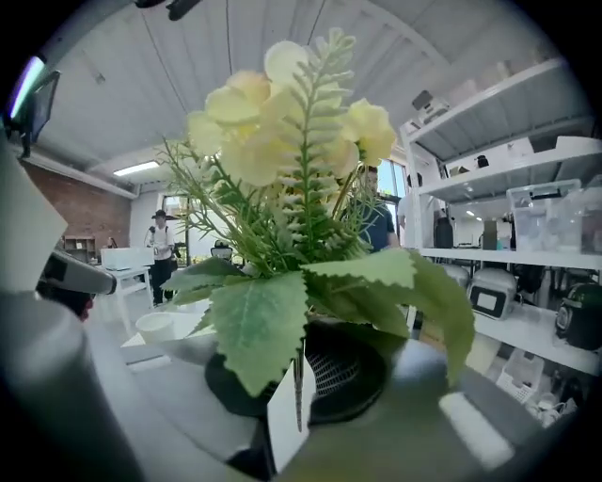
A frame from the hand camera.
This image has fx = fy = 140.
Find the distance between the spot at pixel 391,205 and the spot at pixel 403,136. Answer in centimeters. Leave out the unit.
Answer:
474.8
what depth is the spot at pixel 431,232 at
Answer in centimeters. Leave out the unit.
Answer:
82.4
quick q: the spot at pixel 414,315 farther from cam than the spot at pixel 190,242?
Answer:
No
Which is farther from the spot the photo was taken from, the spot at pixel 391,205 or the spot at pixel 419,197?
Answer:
spot at pixel 391,205
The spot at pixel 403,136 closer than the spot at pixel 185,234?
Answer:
Yes
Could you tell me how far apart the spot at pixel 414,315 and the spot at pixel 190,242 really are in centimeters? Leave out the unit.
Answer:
469.0
